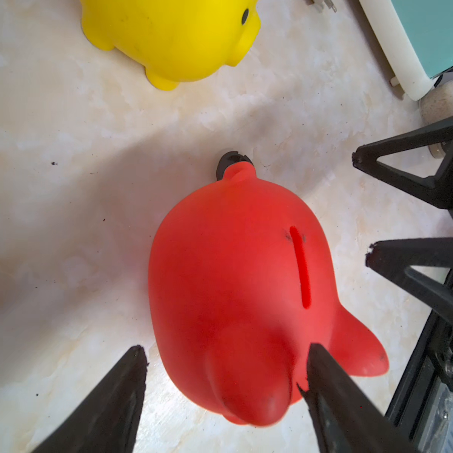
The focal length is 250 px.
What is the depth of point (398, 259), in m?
0.118
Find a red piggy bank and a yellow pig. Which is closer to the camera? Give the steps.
Red piggy bank: at (242, 285), depth ≈ 10.1 cm
Yellow pig: at (181, 36), depth ≈ 14.3 cm
Comparison: 10.1 < 14.3
Answer: red piggy bank
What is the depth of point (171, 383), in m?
0.174
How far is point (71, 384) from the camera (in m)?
0.148
